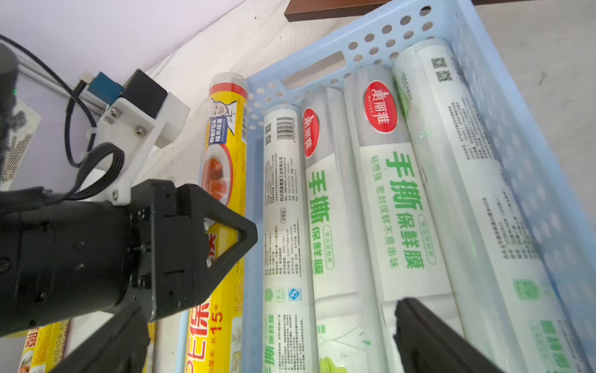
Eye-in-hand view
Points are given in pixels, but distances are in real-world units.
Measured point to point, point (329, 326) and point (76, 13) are 28.5 inches apart.
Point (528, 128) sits 6.0 inches from the camera.
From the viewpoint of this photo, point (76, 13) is 19.2 inches away.
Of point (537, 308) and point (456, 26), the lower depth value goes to point (537, 308).
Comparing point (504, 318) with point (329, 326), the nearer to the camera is point (504, 318).
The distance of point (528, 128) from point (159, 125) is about 9.1 inches.
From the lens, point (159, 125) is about 7.4 inches away.
